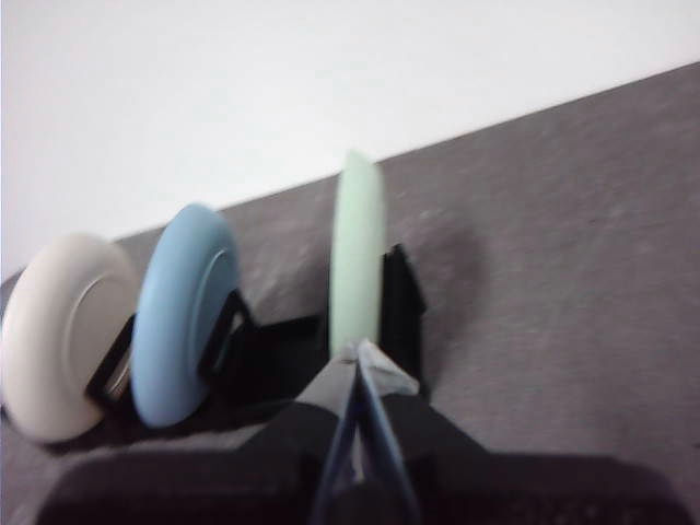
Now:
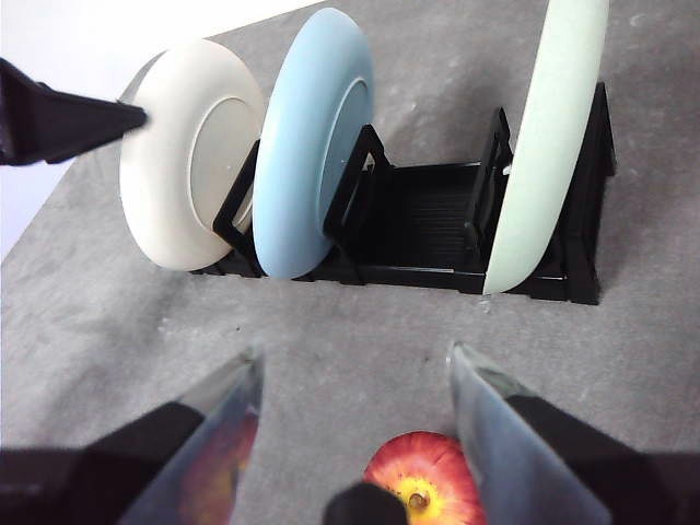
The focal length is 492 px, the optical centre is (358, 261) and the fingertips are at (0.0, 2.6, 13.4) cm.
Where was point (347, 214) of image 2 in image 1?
[219, 363]
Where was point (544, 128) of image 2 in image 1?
[349, 251]
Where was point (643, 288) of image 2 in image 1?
[457, 384]
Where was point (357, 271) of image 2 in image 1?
[231, 416]
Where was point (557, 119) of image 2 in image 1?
[357, 246]
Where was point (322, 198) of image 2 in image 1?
[194, 347]
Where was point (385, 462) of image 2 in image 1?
out of view
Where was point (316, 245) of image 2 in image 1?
[191, 391]
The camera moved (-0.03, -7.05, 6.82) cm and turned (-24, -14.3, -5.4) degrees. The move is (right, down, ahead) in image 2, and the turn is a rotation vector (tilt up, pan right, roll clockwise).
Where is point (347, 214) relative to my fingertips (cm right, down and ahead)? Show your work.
Match in image 1: (219, 363)
Lens distortion: small
Corrected for the turn = (219, 363) rotated by (24, 14.3, 5.4) degrees = (347, 146)
Parallax in y = 146 - 214 = -68 px
Pixels from centre = 146 - 261 = -115 px
Depth = (focal length * move down - pixels from centre * move ahead) / parallax = (492 * (-7.05) - (-115) * 6.82) / (-68) = (-3468.6 - (-784.3)) / (-68) = -2684.3 / (-68) = 39.5 cm
Right of the camera = (x - centre x) * depth / focal length = (347 - 358) * 39.5 / 492 = -0.9 cm
Down from the camera = (y - centre y) * depth / focal length = (214 - 261) * 39.5 / 492 = -3.8 cm
Offset = (right, down, depth) - fingertips = (-0.9, -3.8, 39.5) - (0.0, 2.6, 13.4) = (-0.9, -6.4, 26.1) cm
Between the fingers? no
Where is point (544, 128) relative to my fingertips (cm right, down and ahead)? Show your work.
Match in image 1: (349, 251)
Lens distortion: small
Corrected for the turn = (349, 251) rotated by (24, 14.3, 5.4) degrees = (493, 31)
Parallax in y = 31 - 128 = -97 px
Pixels from centre = 31 - 261 = -230 px
Depth = (focal length * move down - pixels from centre * move ahead) / parallax = (492 * (-7.05) - (-230) * 6.82) / (-97) = (-3468.6 - (-1568.6)) / (-97) = -1900 / (-97) = 19.6 cm
Right of the camera = (x - centre x) * depth / focal length = (544 - 358) * 19.6 / 492 = 7.4 cm
Down from the camera = (y - centre y) * depth / focal length = (128 - 261) * 19.6 / 492 = -5.3 cm
Offset = (right, down, depth) - fingertips = (7.4, -5.3, 19.6) - (0.0, 2.6, 13.4) = (7.4, -7.9, 6.2) cm
Between the fingers? no
